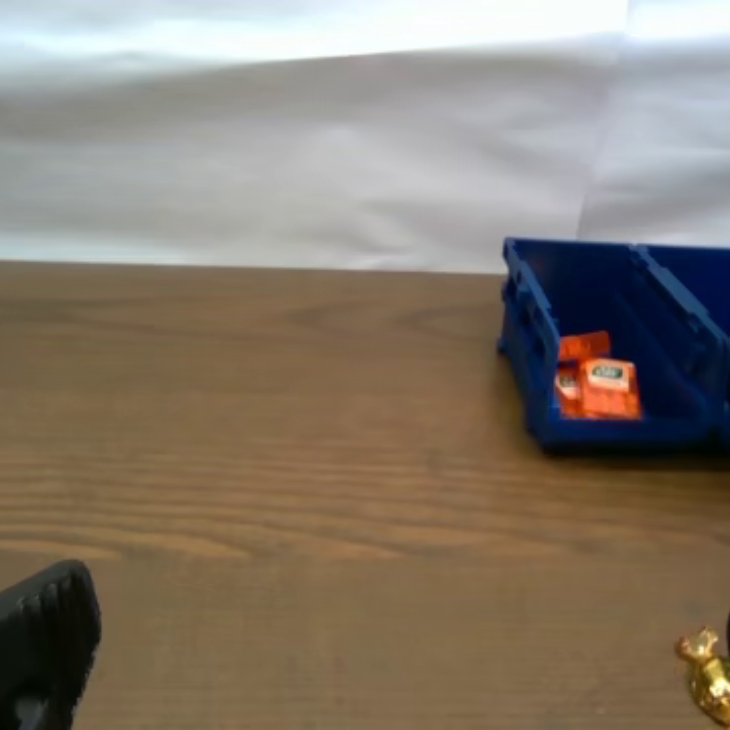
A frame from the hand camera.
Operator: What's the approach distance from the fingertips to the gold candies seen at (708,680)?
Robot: 12 centimetres
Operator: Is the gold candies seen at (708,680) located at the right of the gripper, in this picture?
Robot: yep
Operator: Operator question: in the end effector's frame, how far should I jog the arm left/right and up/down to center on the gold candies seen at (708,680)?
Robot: 12 centimetres to the right, then 16 centimetres down
